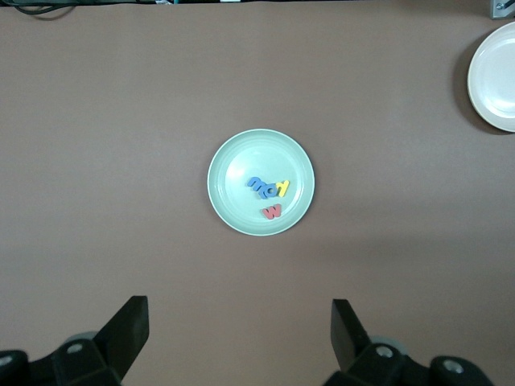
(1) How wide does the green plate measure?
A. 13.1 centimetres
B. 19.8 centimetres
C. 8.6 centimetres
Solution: B
